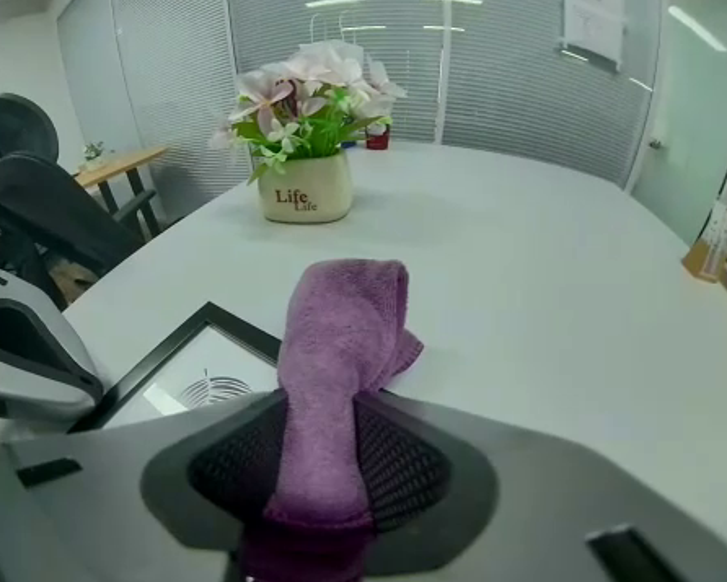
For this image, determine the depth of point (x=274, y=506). about 3.4 inches
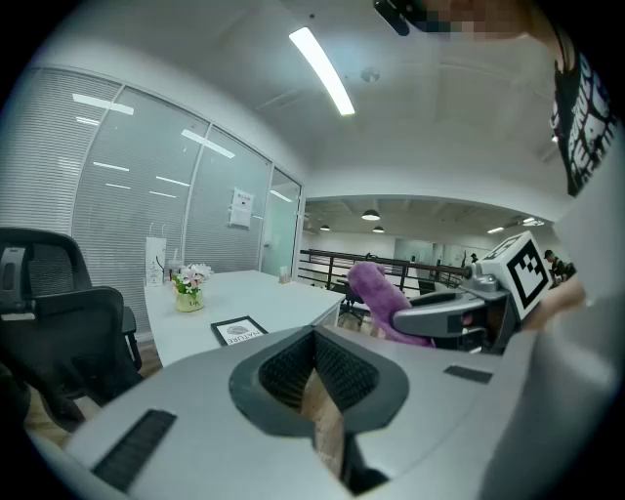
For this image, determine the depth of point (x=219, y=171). about 57.7 inches
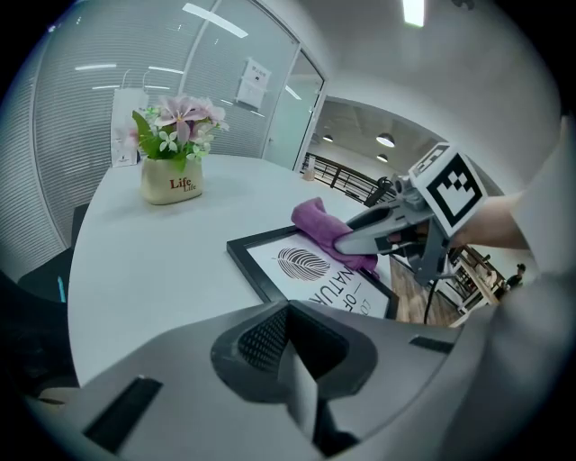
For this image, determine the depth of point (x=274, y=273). about 5.8 inches
